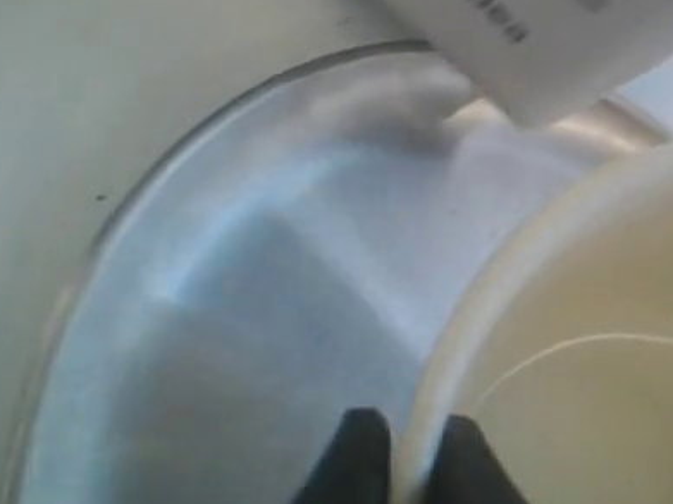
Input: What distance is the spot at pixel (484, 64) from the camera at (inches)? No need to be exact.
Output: 9 in
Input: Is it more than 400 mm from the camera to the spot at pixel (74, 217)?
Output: Nope
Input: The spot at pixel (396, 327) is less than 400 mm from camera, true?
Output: Yep
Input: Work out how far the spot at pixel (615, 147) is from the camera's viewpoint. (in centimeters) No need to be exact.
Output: 28 cm
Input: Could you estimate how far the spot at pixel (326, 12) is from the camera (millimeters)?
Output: 264 mm
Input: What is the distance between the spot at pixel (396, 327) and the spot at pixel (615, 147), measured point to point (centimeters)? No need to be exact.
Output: 11 cm
